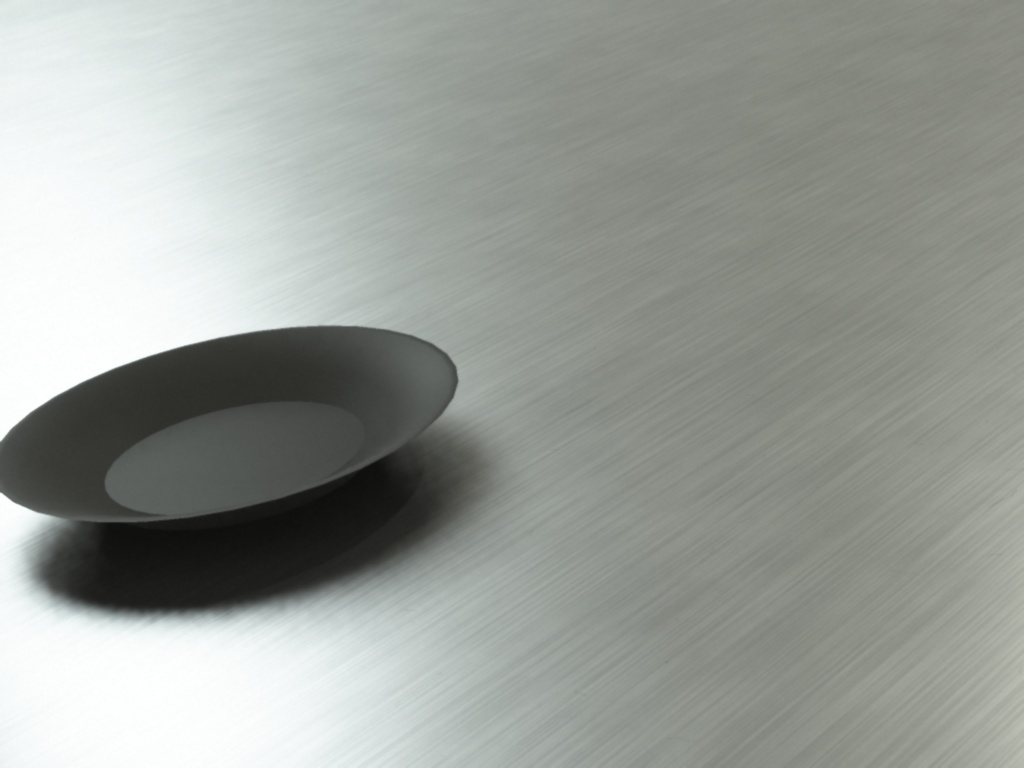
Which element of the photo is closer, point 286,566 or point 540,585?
point 540,585

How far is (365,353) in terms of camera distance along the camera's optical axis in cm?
70.4

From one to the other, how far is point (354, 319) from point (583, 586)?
10.64 inches

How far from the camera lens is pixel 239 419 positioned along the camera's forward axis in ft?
2.27

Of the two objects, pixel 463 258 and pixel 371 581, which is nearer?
pixel 371 581

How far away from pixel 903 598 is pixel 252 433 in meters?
0.26

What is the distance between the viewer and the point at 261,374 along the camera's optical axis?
714 mm

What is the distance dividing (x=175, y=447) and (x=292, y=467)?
0.183 ft

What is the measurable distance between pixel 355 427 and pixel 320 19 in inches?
31.91

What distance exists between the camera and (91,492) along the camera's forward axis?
2.112 ft

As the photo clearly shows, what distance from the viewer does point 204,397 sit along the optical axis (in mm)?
708

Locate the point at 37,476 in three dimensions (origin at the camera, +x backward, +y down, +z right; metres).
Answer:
(-0.644, 0.031, -0.160)

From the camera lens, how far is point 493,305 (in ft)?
2.55

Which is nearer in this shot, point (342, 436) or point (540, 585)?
point (540, 585)

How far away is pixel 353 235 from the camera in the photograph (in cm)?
89.7

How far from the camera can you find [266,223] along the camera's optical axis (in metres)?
0.94

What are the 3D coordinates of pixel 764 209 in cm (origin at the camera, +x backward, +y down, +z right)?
(-84.0, -7.7, 11.1)
